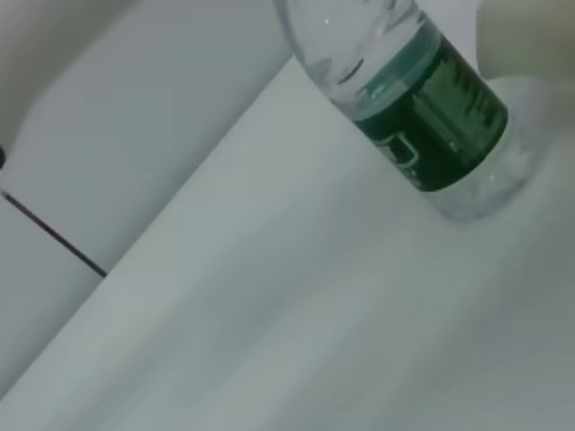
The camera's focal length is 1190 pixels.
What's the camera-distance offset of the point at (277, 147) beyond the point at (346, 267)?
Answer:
~8.2 inches
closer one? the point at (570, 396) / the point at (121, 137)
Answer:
the point at (570, 396)
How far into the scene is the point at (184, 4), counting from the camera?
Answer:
~37.8 inches
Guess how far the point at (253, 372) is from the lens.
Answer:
~26.2 inches
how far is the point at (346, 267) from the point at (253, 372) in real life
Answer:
~3.1 inches
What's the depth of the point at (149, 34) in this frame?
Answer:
~37.6 inches
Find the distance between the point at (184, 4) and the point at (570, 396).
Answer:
~23.0 inches
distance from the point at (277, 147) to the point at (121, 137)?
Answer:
~5.9 inches
